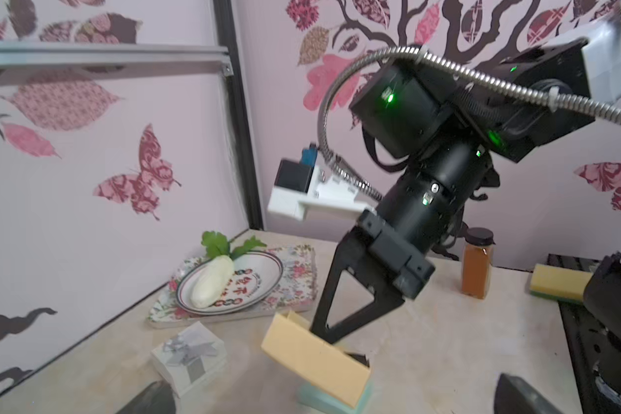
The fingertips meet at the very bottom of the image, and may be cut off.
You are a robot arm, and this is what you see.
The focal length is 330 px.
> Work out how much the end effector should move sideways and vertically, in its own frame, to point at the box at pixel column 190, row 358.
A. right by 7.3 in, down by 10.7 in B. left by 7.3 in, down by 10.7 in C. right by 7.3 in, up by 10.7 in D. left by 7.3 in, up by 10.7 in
B. left by 7.3 in, down by 10.7 in
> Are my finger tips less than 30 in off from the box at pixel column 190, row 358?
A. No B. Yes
B. Yes
